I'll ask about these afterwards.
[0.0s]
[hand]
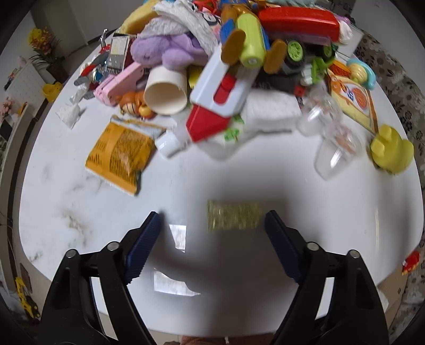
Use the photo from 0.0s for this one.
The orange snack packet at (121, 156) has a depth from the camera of 4.6 inches.
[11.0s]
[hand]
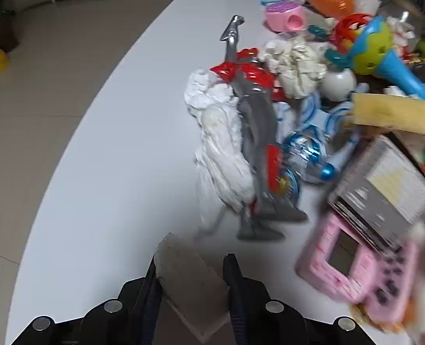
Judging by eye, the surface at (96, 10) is 76.6 inches from the camera.
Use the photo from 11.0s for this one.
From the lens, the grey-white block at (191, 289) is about 3.7 inches away.
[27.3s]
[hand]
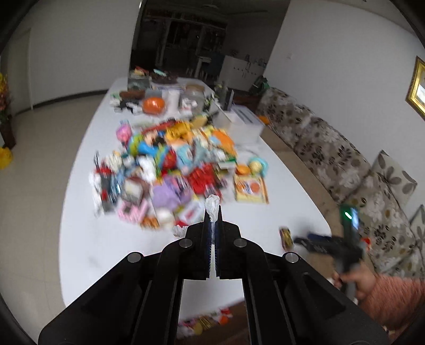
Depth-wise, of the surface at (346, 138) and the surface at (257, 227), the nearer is the surface at (257, 227).
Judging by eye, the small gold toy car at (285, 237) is 15.4 inches from the camera.
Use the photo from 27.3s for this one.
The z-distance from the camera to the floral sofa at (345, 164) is 44.0 inches.
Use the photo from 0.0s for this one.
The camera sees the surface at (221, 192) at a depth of 5.0 inches.
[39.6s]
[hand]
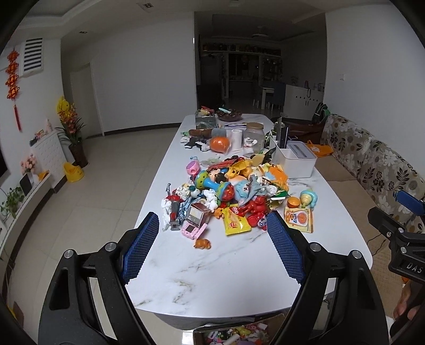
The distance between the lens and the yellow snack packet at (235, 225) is 17.9 inches.
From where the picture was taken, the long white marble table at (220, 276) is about 13.8 inches away.
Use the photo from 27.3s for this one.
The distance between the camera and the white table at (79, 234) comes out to 10.1 inches.
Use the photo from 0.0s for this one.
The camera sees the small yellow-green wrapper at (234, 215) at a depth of 4.7 inches.
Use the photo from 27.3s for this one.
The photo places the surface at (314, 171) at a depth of 57.0 inches.
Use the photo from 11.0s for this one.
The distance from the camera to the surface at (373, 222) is 4.3 inches.
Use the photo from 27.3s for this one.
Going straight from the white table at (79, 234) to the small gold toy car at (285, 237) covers 20.4 inches.
